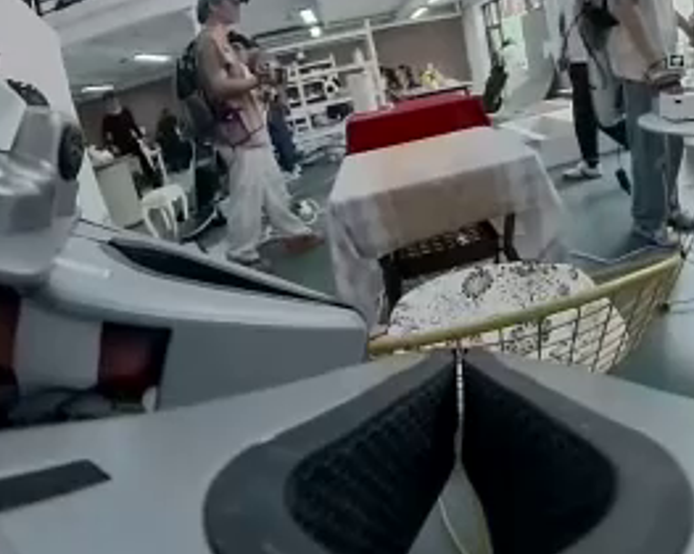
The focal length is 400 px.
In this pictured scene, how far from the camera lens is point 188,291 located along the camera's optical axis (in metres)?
0.102

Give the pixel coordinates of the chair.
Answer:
(521,302)

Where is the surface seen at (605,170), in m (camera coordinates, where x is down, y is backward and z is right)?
(-0.696, -2.384, 1.847)

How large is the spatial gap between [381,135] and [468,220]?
100.9 cm

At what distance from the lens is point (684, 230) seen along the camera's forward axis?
4.811 feet

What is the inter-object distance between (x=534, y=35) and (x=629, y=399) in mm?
6471

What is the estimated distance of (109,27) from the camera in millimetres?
4130

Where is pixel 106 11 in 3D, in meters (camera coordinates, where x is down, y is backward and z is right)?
(-2.915, -4.036, -3.152)

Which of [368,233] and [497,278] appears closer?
[497,278]

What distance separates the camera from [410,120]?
190.0 centimetres

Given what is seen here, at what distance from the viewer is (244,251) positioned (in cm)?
288.0

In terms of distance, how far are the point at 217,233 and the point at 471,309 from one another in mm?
2965

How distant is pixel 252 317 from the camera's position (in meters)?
0.105

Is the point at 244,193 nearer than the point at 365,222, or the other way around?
the point at 365,222

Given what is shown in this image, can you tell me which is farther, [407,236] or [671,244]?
[671,244]

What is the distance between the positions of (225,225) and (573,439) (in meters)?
3.690

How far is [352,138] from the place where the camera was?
1967 mm

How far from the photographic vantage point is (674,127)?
2.834 ft
